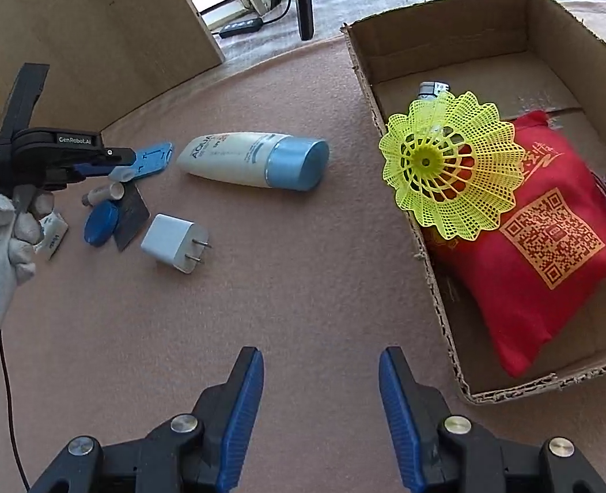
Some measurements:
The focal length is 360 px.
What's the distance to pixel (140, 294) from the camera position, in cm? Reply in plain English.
From where the picture was taken, pixel (140, 294) is about 27.7 centimeters away.
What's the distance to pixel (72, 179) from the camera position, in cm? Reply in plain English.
From where the picture was taken, pixel (72, 179) is about 31.9 centimeters away.
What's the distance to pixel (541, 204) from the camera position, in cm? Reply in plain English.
From where the picture was taken, pixel (541, 204) is about 12.9 centimeters away.
